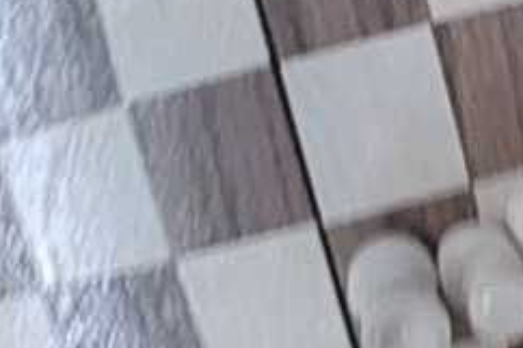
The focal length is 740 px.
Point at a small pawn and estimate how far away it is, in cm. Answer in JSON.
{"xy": [398, 310], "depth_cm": 13.2}
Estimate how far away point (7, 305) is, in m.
0.139
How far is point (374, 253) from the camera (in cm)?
13.5
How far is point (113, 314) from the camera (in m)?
0.138
